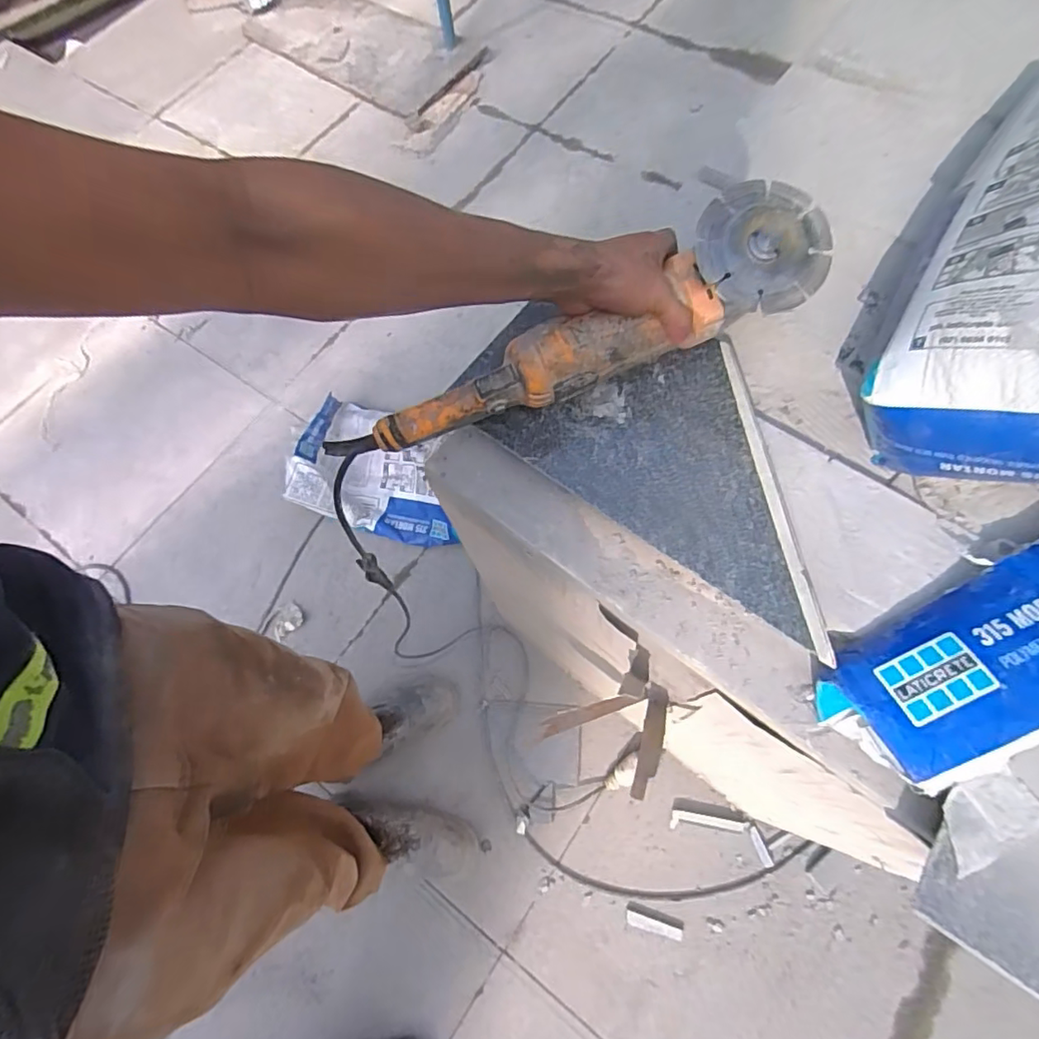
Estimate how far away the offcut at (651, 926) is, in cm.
101.0
